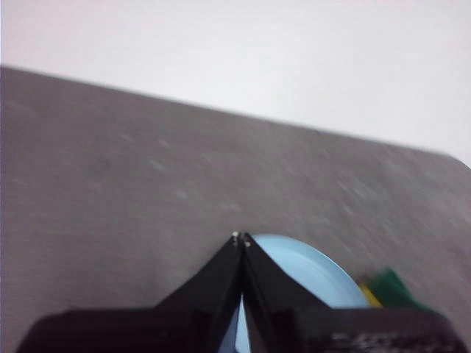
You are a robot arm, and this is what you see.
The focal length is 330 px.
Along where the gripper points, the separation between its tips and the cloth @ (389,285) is 0.28 metres.
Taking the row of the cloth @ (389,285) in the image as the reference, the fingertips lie above it.
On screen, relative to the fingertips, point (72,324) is lower.
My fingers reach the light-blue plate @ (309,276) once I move 0.09 metres to the right, 0.22 metres down and 0.26 metres forward.
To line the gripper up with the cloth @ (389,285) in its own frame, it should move 0.21 metres to the right and 0.24 metres down.
